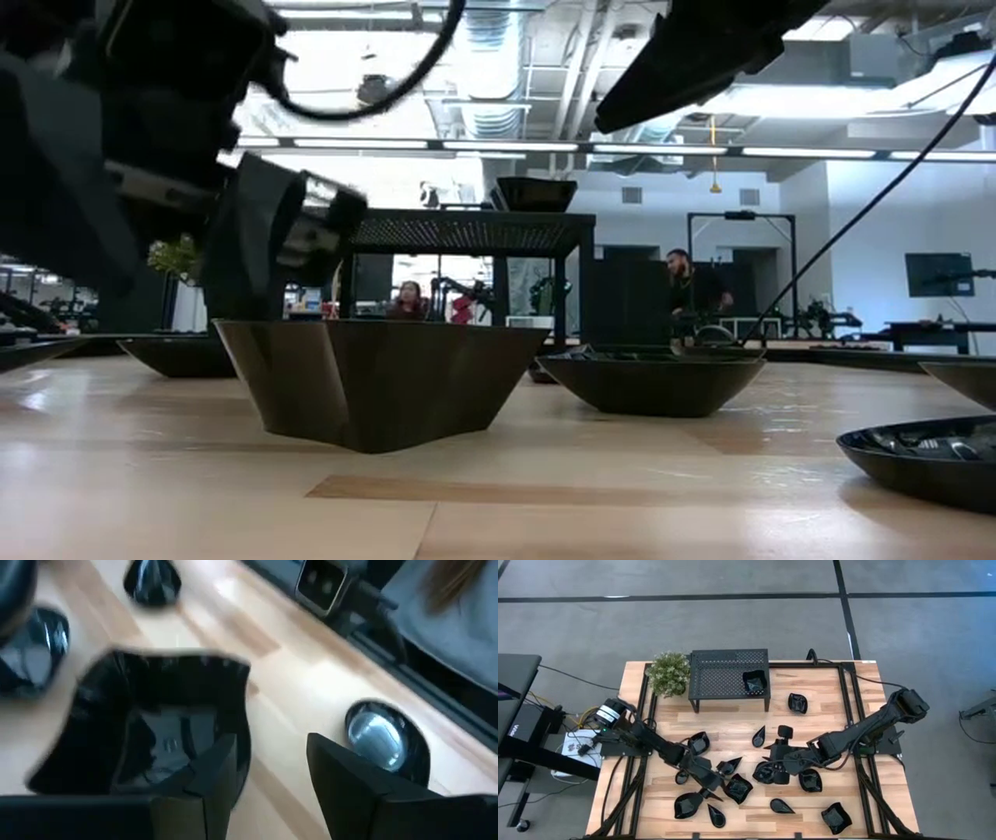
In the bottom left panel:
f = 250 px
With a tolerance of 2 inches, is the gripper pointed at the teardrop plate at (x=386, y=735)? No.
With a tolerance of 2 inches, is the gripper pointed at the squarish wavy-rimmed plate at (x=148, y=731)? No.
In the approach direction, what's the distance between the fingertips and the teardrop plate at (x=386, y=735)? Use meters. 0.042 meters.
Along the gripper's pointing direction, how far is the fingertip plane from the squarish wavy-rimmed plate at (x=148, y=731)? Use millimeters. 37 millimeters.
